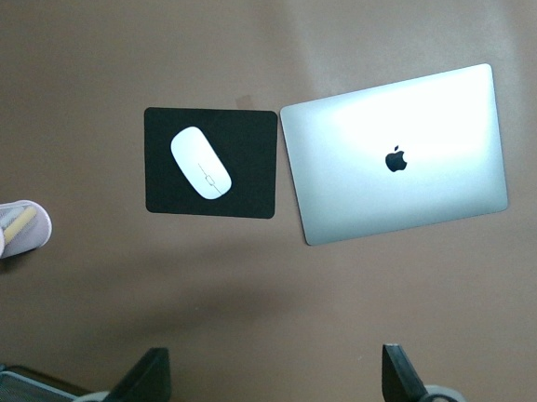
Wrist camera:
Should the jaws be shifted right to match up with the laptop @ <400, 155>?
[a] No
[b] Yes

b

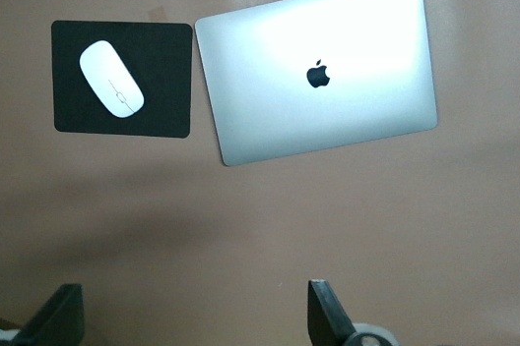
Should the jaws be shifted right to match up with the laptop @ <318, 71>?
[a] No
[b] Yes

b

